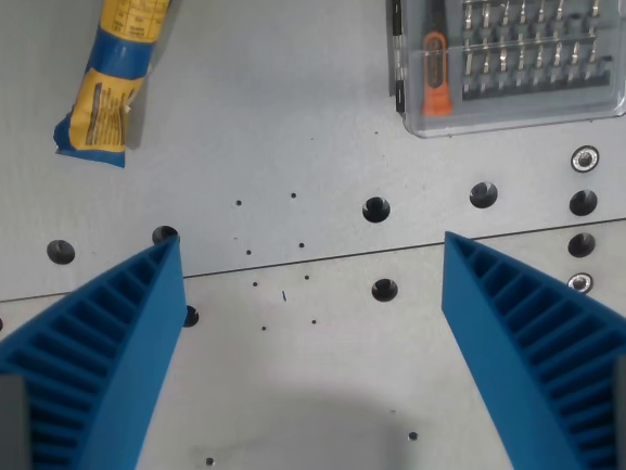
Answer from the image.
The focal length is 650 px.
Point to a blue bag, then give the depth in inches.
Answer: <119, 68>, 14.3 inches
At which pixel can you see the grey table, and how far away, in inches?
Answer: <293, 106>, 16.0 inches
